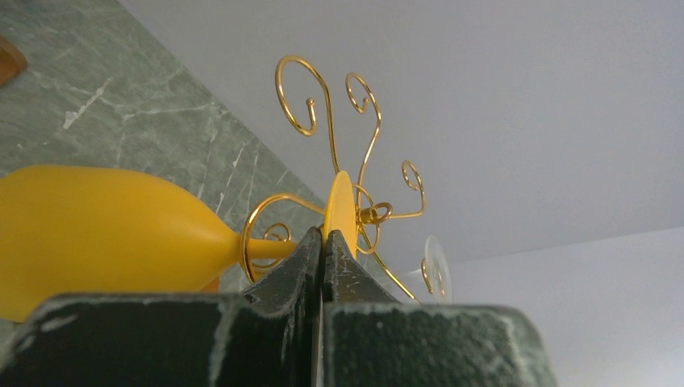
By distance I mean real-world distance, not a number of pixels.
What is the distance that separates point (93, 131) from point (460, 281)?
892 mm

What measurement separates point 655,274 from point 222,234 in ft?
3.087

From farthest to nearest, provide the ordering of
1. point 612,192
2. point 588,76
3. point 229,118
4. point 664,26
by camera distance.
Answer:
point 612,192
point 229,118
point 588,76
point 664,26

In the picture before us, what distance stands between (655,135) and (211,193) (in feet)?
2.481

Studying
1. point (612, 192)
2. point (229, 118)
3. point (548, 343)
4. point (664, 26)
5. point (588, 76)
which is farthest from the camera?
point (548, 343)

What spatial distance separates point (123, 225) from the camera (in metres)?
0.151

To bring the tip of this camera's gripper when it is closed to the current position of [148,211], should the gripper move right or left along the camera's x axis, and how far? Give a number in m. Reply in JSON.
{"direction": "left", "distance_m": 0.081}

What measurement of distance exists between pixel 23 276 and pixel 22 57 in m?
0.330

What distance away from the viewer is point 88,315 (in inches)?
1.30

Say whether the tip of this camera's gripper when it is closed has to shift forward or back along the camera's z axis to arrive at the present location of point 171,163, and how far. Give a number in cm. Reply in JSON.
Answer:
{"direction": "forward", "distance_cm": 36.1}

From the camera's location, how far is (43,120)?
0.383m

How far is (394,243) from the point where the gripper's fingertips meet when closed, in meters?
0.827

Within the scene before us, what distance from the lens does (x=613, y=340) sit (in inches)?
28.11

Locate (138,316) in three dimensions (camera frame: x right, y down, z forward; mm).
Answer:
(-19, 12, 33)

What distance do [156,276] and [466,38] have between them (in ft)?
1.673

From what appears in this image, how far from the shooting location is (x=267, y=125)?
673mm

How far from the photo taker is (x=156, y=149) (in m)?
0.493

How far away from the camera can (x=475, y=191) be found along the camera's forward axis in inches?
29.71

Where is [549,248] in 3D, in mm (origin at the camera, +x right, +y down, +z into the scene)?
(535, 136, 885)

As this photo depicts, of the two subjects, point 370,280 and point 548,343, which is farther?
point 548,343

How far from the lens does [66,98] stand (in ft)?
1.341

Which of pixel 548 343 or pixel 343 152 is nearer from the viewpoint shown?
pixel 343 152

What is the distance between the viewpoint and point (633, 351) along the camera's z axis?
0.687 m

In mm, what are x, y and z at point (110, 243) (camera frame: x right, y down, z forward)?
(-100, 21, 149)

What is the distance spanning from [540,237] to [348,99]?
1.996ft

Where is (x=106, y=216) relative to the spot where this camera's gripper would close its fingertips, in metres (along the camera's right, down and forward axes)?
(-0.097, -0.008, 0.003)

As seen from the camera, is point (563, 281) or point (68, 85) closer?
point (68, 85)
